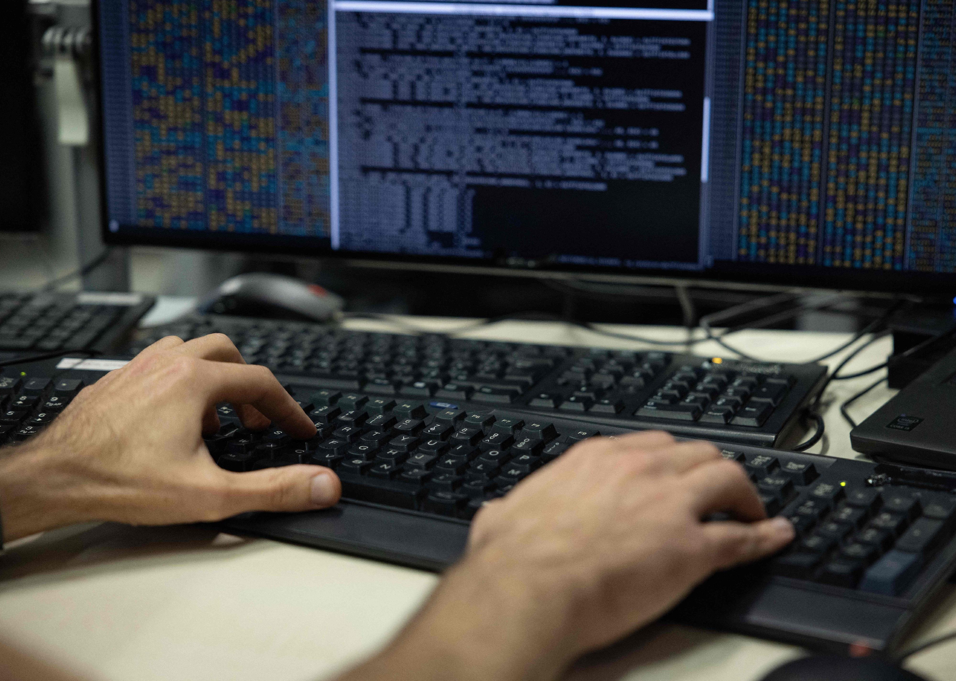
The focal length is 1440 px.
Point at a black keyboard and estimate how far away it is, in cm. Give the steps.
Pixel: (530, 377)
Endpoints: (139, 339), (803, 406)
Size in the image = √((803 - 139)² + (406 - 339)²) = 667 px
Actual size ≈ 39.7 cm
Depth = focal length · actual size / size in the image = 1440 · 39.7 / 667 = 85.7 cm
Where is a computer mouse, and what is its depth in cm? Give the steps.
Pixel: (272, 299)
Endpoints: (207, 295), (343, 303)
Size in the image = √((343 - 207)² + (303 - 295)²) = 136 px
Actual size ≈ 10.0 cm
Depth = focal length · actual size / size in the image = 1440 · 10.0 / 136 = 105.9 cm
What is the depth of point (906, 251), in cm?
88.1
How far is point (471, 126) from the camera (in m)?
0.947
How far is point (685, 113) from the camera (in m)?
0.906
